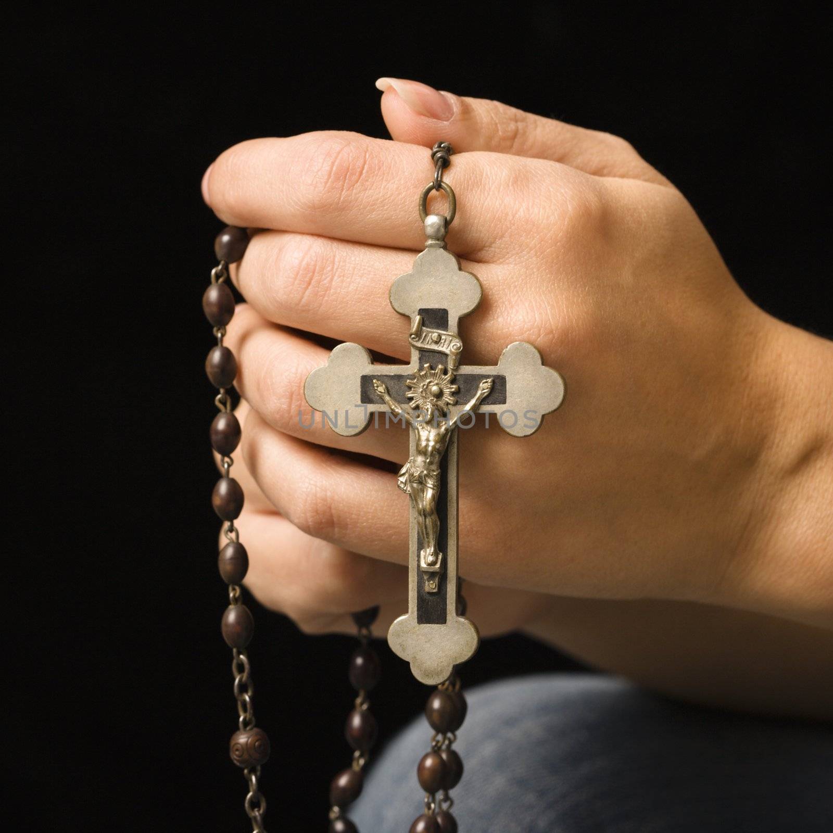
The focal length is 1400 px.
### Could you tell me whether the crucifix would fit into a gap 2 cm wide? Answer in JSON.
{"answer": false}

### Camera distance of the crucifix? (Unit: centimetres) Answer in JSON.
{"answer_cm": 24.2}

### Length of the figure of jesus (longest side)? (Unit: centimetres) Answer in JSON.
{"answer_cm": 3.9}

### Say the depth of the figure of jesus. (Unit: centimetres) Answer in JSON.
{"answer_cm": 24.1}

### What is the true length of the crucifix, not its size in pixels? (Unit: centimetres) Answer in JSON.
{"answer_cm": 8.7}

